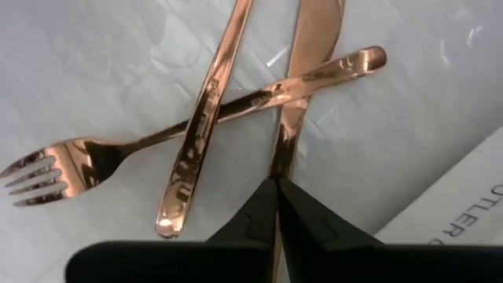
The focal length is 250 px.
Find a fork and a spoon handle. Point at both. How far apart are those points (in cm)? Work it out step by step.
Fork: at (87, 160), depth ~ 10.7 cm
Spoon handle: at (206, 106), depth ~ 11.0 cm
Gap across the image ~ 5.5 cm
Depth gap = 11.0 - 10.7 = 0.3 cm
Straight-line distance = sqrt(gap across the image**2 + depth gap**2) = sqrt(5.5**2 + 0.3**2) = 5.5 cm
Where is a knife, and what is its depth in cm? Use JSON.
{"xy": [291, 119], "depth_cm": 11.6}
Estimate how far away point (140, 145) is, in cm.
11.3
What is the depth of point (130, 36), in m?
0.11
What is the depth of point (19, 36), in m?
0.11
